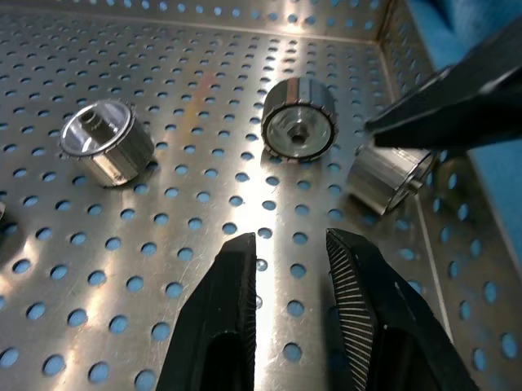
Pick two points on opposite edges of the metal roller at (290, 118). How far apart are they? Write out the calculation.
True size ≈ 3.6 cm
Opposite edges: (263, 118), (335, 118)
Size in the image = 335 − 263 = 72 px
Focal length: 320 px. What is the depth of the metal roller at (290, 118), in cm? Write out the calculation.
Distance from the camera = focal length × true size ÷ size in the image = 320 × 3.6 ÷ 72 = 16.0 cm
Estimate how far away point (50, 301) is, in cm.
12.2
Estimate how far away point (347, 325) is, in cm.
7.9
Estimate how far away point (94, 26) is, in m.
0.27
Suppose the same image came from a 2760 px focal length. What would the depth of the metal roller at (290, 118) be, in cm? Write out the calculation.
Distance from the camera = focal length × true size ÷ size in the image = 2760 × 3.6 ÷ 72 = 138.0 cm
